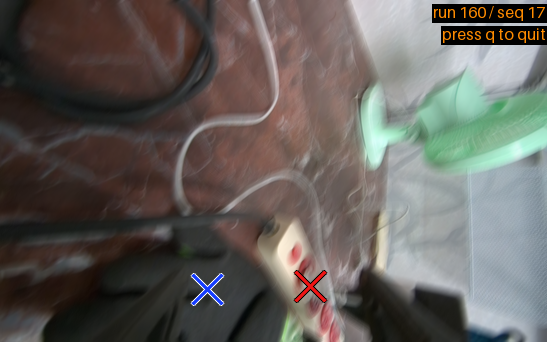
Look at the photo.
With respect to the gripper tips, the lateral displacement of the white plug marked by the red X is 4.3 cm to the right.
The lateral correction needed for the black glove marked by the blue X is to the left.
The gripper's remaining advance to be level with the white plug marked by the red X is 7.3 cm.
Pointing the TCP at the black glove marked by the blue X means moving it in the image down.
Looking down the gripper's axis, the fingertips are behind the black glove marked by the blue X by 2.6 cm.
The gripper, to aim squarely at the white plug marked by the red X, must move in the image down.
